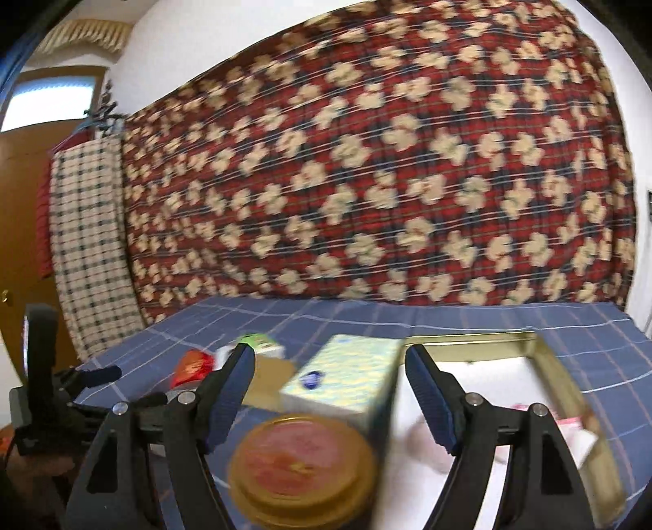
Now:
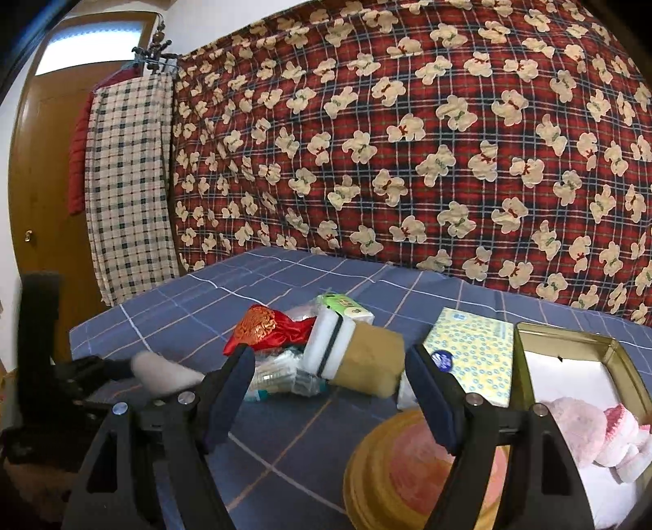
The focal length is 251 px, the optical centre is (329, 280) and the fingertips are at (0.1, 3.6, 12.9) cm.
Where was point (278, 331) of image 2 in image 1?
[203, 368]
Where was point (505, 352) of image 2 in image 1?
[377, 367]
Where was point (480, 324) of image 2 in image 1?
[360, 345]
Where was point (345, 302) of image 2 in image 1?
[260, 340]
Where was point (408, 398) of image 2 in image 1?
[295, 410]
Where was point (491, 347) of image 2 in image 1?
[363, 364]
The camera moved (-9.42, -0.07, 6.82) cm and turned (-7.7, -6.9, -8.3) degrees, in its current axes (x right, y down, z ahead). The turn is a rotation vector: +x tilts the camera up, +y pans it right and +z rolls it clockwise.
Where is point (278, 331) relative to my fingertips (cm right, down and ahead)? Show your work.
Same point in image 1: (203, 368)
Lens distortion: too large to triangulate
Estimated depth: about 26.6 cm
Right of the camera = (x - centre x) * depth / focal length = (278 - 329) * 26.6 / 251 = -5.4 cm
Down from the camera = (y - centre y) * depth / focal length = (331 - 280) * 26.6 / 251 = 5.4 cm
Offset = (right, down, depth) - fingertips = (-5.4, 5.4, 26.6) - (0.1, 3.6, 12.9) = (-5.5, 1.8, 13.7) cm
Between the fingers? no
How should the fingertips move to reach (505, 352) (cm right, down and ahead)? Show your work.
Same point in image 1: (377, 367)
Lens distortion: too large to triangulate
Estimated depth: about 18.5 cm
Right of the camera: about 16.5 cm
Down from the camera: about 6.7 cm
Offset = (right, down, depth) - fingertips = (16.5, 6.7, 18.5) - (0.1, 3.6, 12.9) = (16.4, 3.1, 5.6) cm
Between the fingers? no
